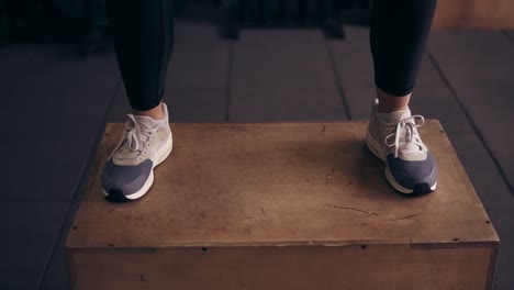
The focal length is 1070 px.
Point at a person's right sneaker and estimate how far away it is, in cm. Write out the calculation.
Pixel: (136, 157)
Edges: (112, 200), (165, 104)
Span in pixels = √((165 - 112)² + (200 - 104)²) = 110 px
Actual span ≈ 22.3 cm
Distance from the camera = focal length × actual span / span in pixels = 1070 × 22.3 / 110 = 216.9 cm
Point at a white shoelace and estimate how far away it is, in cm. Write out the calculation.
Pixel: (405, 134)
Edges: (392, 146), (422, 115)
Span in pixels = √((422 - 392)² + (146 - 115)²) = 43 px
Actual span ≈ 8.8 cm
Distance from the camera = focal length × actual span / span in pixels = 1070 × 8.8 / 43 = 219.0 cm
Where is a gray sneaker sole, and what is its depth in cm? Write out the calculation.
Pixel: (393, 182)
Edges: (366, 144), (426, 193)
Span in pixels = √((426 - 366)² + (193 - 144)²) = 77 px
Actual span ≈ 15.5 cm
Distance from the camera = focal length × actual span / span in pixels = 1070 × 15.5 / 77 = 215.4 cm
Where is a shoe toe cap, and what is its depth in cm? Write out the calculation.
Pixel: (125, 177)
Edges: (102, 182), (151, 171)
Span in pixels = √((151 - 102)² + (182 - 171)²) = 50 px
Actual span ≈ 9.9 cm
Distance from the camera = focal length × actual span / span in pixels = 1070 × 9.9 / 50 = 211.9 cm
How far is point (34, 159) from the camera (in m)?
2.81
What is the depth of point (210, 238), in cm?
201.1
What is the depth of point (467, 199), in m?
2.13
